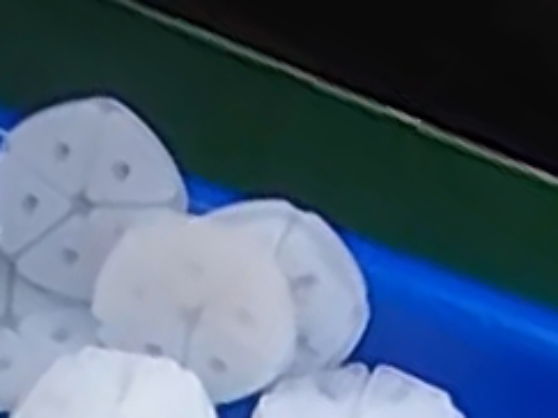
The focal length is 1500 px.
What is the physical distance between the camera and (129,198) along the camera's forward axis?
0.29 metres

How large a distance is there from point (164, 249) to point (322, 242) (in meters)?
0.03

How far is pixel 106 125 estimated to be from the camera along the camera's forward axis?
0.29 meters

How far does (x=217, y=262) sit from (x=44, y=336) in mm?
41

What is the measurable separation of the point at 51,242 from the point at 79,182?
0.01 m

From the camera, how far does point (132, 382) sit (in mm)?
276

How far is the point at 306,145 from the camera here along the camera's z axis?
0.42 m

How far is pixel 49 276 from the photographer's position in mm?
295

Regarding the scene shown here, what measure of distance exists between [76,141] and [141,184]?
15 millimetres

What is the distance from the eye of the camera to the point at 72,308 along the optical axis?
0.966 ft

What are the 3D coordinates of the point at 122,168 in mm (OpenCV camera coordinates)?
(-30, -8, 288)

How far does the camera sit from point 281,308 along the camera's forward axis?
278 mm

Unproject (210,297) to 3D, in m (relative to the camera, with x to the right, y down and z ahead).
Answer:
(-0.013, 0.016, 0.276)

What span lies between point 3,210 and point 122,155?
2.7 cm

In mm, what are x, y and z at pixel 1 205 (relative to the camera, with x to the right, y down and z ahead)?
(-55, -1, 293)

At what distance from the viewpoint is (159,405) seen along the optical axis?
0.27m

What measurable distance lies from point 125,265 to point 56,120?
0.108 ft

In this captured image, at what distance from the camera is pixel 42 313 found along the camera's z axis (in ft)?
0.97
